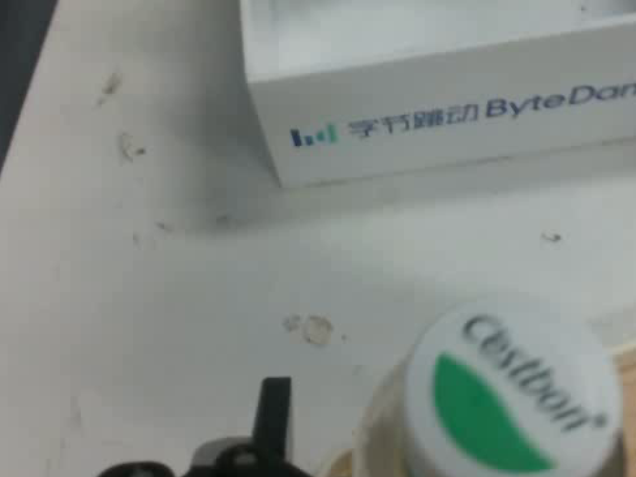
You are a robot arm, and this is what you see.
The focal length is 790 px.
What's the distance to the spot at pixel (361, 319) from the camera position?
[1] 20.8 cm
[2] 32.4 cm
[2] 32.4 cm
What's the distance to the spot at pixel (477, 56) from the camera position?
[1] 27.8 cm
[2] 42.6 cm
[3] 65.3 cm
[1] 27.8 cm
What's the distance to the spot at pixel (257, 151) from the camera position?
[1] 17.7 cm
[2] 36.5 cm
[2] 36.5 cm
What's the distance to the spot at pixel (104, 95) from the camera position?
[1] 39.1 cm
[2] 81.5 cm
[3] 18.7 cm
[4] 9.0 cm
[1] 39.1 cm
What's the distance to the spot at pixel (412, 446) from the camera position?
[1] 11.9 cm
[2] 6.9 cm
[1] 11.9 cm
